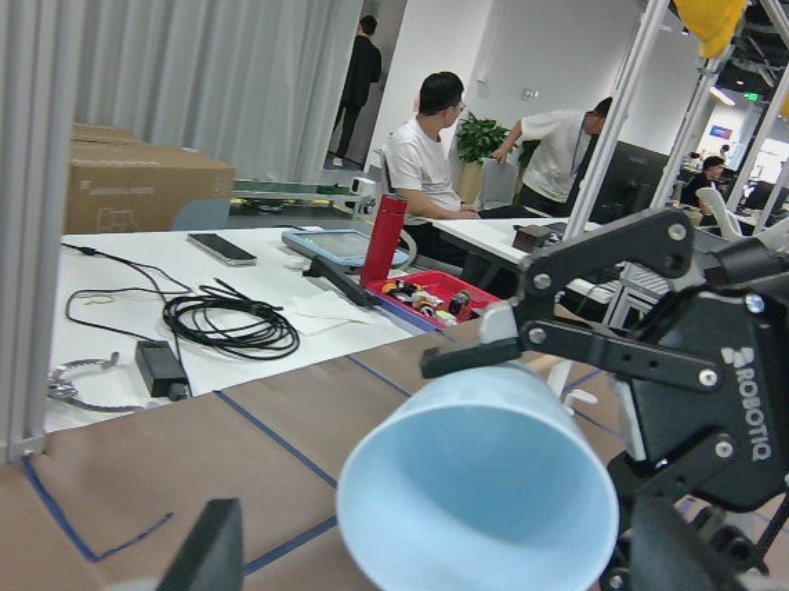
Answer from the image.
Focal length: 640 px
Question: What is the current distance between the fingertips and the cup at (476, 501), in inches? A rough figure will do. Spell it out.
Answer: three inches

